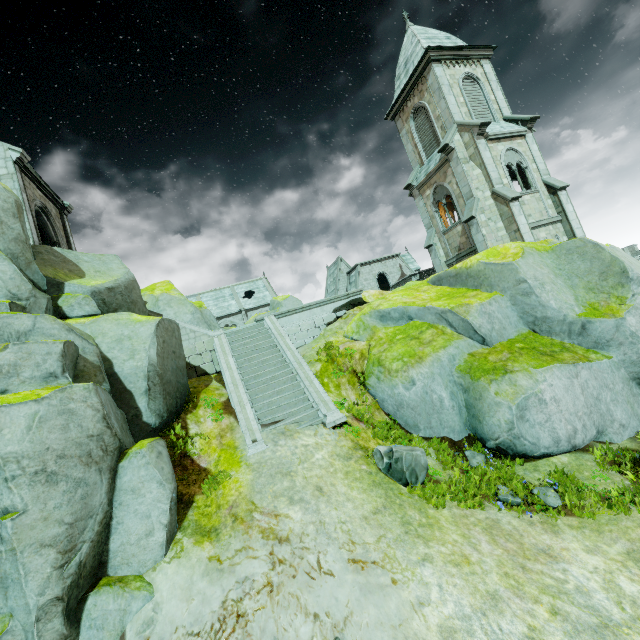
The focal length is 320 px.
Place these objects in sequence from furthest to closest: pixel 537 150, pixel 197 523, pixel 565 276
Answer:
pixel 537 150 → pixel 565 276 → pixel 197 523

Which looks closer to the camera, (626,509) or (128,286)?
(626,509)

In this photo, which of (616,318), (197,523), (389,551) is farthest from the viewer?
(616,318)

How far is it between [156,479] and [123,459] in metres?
0.83

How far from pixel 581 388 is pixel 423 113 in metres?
20.6

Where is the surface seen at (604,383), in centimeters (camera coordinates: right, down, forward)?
(929, 207, 1045)

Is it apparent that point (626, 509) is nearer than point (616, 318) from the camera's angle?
Yes

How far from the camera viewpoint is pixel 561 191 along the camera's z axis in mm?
19781

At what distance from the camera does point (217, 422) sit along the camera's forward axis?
34.9ft

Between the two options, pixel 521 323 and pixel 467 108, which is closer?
pixel 521 323

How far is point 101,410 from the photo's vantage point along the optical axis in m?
6.57

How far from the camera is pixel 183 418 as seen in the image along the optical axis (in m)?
10.6

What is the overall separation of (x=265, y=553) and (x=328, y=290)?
4064 centimetres

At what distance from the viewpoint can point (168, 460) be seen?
7539mm

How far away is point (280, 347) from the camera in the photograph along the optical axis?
46.0 ft

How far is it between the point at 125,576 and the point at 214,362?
8.84 m

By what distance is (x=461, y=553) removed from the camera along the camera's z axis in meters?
6.77

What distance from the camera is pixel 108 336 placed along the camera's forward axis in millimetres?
9219

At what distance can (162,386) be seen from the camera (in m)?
9.60

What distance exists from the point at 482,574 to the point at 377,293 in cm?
1392

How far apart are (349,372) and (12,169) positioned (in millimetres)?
15960

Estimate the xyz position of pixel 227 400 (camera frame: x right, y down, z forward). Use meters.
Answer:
(-3.38, 2.94, 11.70)

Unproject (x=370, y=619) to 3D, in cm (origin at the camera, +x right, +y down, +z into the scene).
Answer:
(89, 525, 561)
